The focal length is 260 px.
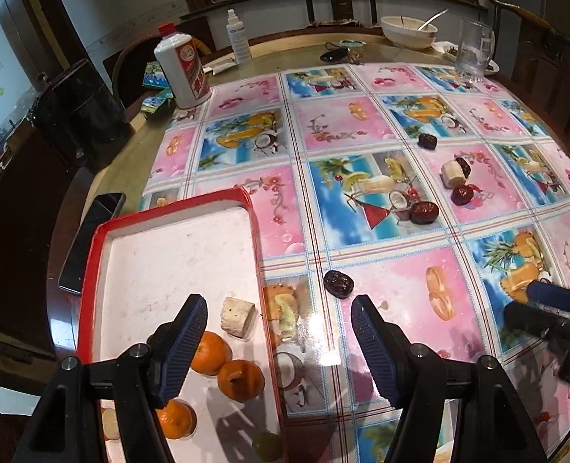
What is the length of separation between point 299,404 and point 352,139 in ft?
1.027

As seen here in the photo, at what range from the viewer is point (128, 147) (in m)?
0.424

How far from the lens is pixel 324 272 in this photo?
235 mm

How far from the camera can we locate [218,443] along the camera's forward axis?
0.158 meters

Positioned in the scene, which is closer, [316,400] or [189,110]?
[316,400]

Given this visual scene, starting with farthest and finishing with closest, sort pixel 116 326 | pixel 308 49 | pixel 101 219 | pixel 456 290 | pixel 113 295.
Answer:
1. pixel 308 49
2. pixel 101 219
3. pixel 113 295
4. pixel 116 326
5. pixel 456 290

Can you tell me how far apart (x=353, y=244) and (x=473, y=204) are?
162 mm

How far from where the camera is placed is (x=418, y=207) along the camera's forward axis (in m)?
0.238

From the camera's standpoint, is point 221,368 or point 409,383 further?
point 221,368

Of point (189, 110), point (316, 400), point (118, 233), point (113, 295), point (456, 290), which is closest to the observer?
point (316, 400)

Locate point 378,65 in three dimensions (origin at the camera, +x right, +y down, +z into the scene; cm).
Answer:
(20.6, -36.3, 46.0)

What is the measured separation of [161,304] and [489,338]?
320 mm

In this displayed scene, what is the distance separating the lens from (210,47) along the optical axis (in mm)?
1248

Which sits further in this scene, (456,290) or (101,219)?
(101,219)

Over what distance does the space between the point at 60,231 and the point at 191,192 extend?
360 millimetres

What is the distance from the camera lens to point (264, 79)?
1.539 feet

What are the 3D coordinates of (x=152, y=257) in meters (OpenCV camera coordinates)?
(-0.149, 0.030, 0.265)

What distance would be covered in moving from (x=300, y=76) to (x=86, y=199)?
1.670 ft

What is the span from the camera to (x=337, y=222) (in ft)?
0.858

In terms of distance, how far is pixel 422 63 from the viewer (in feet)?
1.525

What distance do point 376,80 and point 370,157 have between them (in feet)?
0.779

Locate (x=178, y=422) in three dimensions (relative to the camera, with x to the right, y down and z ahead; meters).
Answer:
(-0.081, 0.149, 0.150)

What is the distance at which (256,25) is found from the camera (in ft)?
3.759
